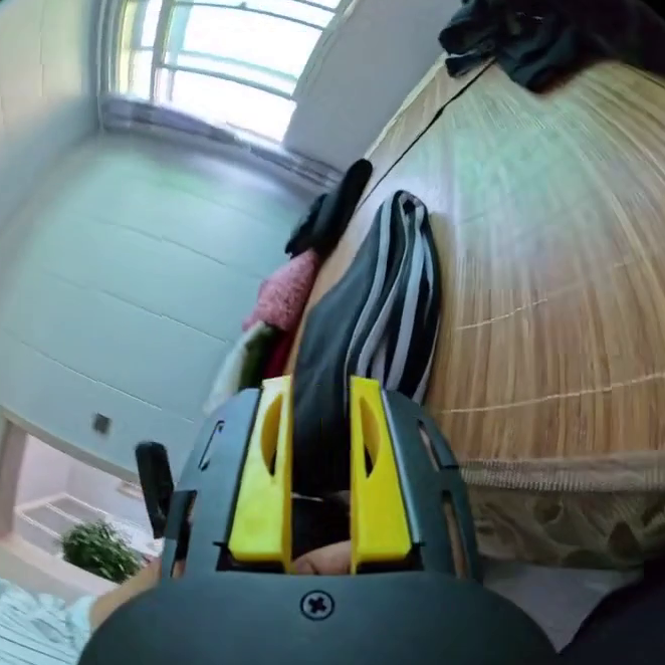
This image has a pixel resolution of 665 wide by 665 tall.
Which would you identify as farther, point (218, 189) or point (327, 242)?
point (218, 189)

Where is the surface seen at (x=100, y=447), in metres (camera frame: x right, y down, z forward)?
(-1.783, 0.783, 1.574)

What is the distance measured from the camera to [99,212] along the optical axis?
194.8 cm

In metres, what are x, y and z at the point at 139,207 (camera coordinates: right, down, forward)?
(-1.696, -1.221, 2.106)

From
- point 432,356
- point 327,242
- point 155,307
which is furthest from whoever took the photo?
point 155,307

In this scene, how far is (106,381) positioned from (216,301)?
3.557ft

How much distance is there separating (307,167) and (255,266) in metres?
1.202

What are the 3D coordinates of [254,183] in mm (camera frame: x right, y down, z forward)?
(-750, -1529, 2629)

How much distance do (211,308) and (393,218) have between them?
6.655ft

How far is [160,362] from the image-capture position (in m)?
1.917

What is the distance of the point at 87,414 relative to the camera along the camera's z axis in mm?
1593

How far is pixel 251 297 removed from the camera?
7.640ft

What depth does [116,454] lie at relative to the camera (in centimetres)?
160.6

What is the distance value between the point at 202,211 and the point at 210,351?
1.309 meters

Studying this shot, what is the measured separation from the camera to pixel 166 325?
6.563 feet

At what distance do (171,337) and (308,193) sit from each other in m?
1.986

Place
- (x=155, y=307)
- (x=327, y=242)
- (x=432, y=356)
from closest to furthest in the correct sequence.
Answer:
(x=432, y=356), (x=327, y=242), (x=155, y=307)

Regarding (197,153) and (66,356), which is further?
(197,153)

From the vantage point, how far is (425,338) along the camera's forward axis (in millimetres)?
339

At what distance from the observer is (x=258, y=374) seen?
1131mm

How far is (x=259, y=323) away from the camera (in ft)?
4.043

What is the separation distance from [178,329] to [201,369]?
367 millimetres

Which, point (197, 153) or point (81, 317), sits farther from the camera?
point (197, 153)
